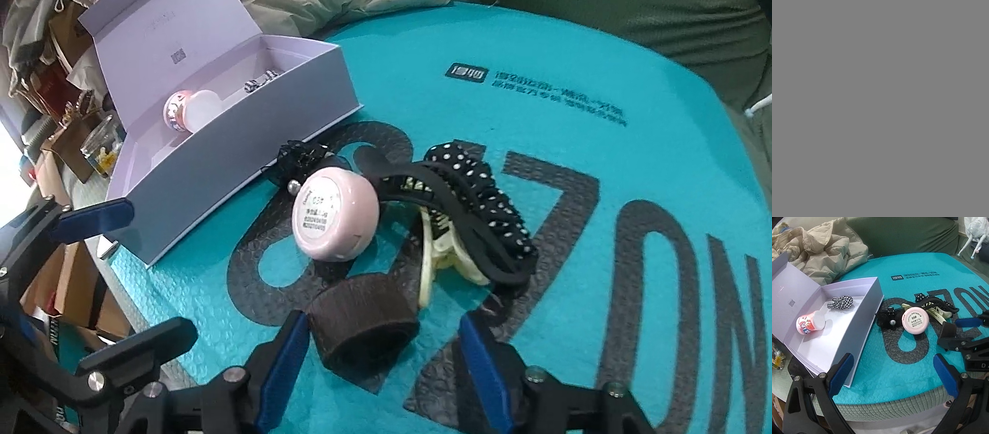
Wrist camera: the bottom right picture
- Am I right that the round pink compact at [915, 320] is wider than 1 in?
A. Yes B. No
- A
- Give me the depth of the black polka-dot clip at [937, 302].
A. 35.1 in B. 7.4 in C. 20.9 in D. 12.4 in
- B
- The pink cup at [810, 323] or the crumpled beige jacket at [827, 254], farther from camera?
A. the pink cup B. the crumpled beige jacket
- B
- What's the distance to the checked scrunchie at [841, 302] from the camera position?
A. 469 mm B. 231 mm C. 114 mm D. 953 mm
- B
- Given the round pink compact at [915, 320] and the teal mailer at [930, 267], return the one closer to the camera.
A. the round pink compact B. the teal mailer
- A
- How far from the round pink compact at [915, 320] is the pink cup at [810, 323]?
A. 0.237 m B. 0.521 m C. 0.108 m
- A
